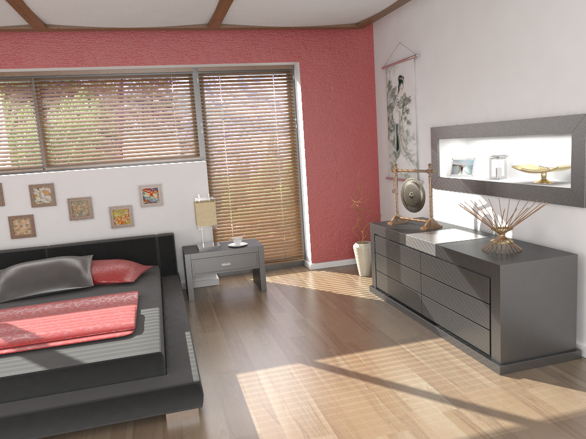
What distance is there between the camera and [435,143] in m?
4.18

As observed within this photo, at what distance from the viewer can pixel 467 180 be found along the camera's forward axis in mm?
3810

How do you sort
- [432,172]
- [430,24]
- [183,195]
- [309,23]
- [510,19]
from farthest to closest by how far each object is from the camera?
1. [183,195]
2. [309,23]
3. [430,24]
4. [432,172]
5. [510,19]

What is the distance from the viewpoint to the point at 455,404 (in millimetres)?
2481

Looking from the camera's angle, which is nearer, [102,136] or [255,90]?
[102,136]

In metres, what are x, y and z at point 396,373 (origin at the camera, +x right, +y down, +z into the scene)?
(0.58, 0.87, 2.85)

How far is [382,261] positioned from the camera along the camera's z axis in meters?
4.13

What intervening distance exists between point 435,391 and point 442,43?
2675mm

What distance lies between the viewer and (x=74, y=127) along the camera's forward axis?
4.75m

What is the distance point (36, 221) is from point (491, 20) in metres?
3.97

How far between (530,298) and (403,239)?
1116mm

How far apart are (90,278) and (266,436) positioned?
222 cm

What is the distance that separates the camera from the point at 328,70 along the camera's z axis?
5.08 meters

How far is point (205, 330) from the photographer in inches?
147

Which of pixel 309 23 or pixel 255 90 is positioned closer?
pixel 309 23

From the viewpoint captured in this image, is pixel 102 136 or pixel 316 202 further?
pixel 316 202

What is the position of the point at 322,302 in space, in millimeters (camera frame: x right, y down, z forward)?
(243, 687, 4187)

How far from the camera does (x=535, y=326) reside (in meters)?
2.80

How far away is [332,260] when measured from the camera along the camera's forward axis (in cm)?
535

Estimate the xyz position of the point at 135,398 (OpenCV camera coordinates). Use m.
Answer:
(-0.75, 0.85, 2.42)

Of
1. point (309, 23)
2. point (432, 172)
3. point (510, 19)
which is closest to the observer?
point (510, 19)

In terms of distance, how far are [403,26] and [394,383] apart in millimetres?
3218

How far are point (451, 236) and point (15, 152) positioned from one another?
384 cm
